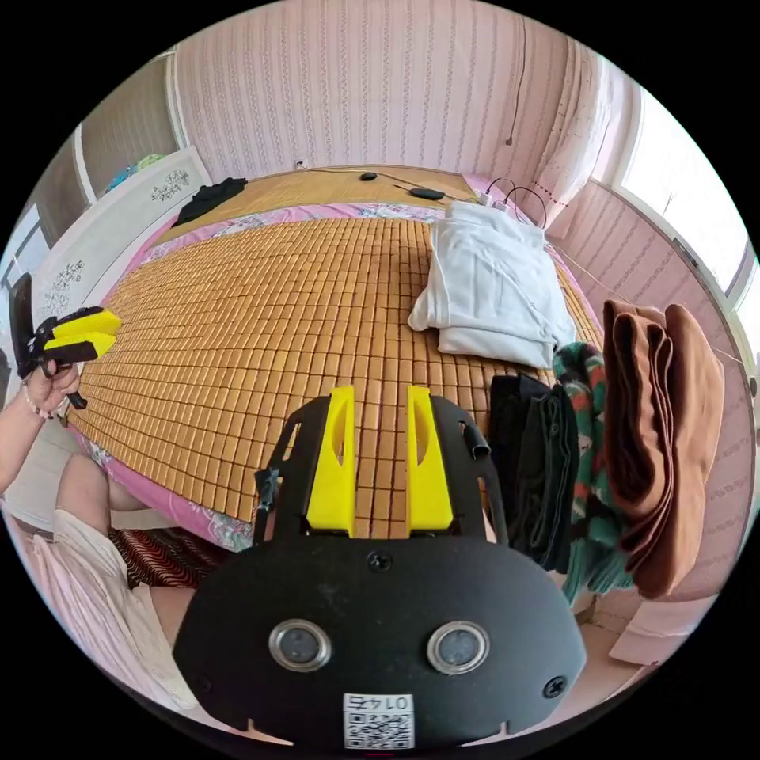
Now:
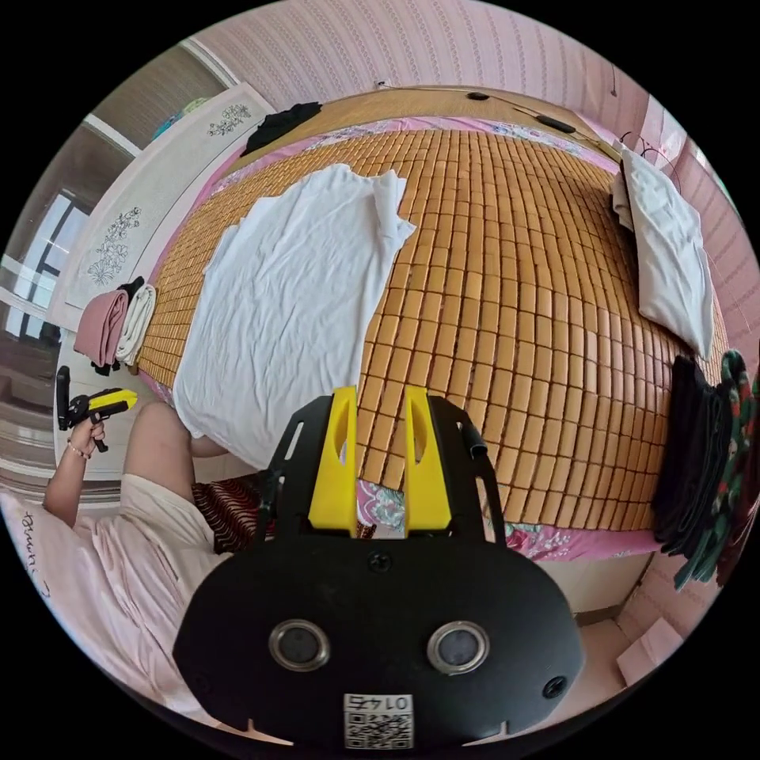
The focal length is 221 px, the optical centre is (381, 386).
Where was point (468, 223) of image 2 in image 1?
[291, 308]
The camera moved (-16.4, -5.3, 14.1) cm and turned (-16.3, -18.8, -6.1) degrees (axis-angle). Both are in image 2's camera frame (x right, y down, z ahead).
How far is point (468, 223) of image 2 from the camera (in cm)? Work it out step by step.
Match in image 1: (291, 308)
Lens distortion: too large to triangulate
Depth ≈ 27.7 cm
